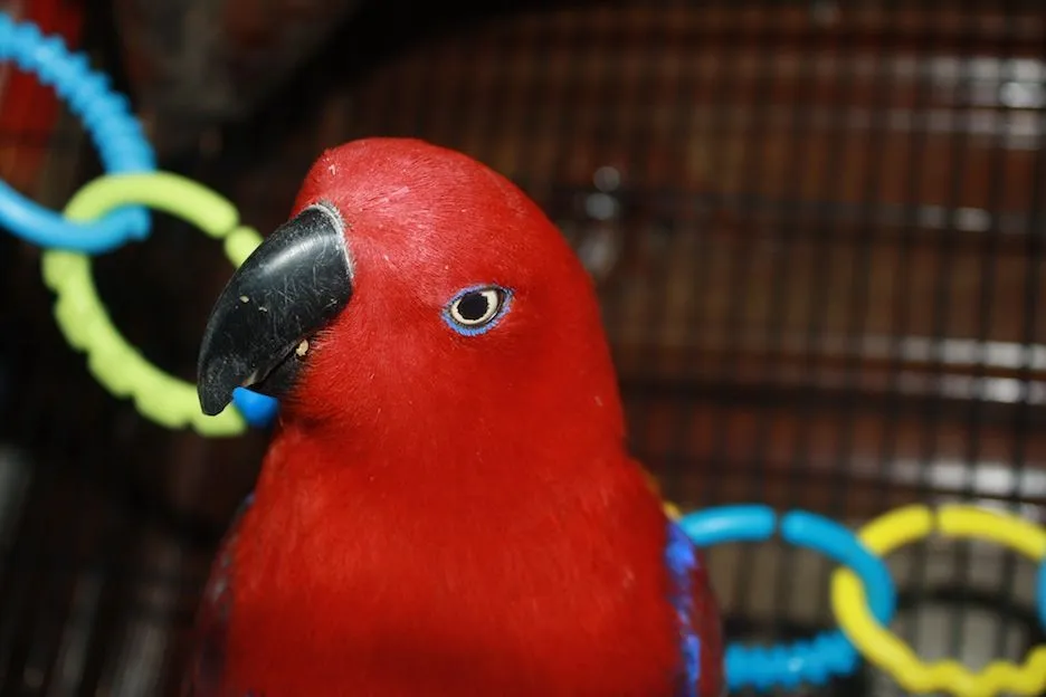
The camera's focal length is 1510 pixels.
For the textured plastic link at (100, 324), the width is 4.4 cm.
